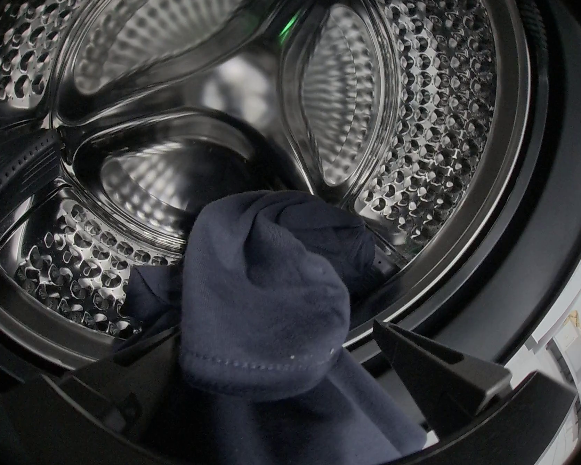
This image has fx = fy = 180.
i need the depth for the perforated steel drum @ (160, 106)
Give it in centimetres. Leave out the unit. 14.9
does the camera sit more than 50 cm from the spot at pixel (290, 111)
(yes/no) No
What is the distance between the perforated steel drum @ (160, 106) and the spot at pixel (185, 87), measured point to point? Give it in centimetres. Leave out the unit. 3.6
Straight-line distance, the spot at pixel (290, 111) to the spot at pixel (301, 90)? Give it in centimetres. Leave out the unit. 3.0
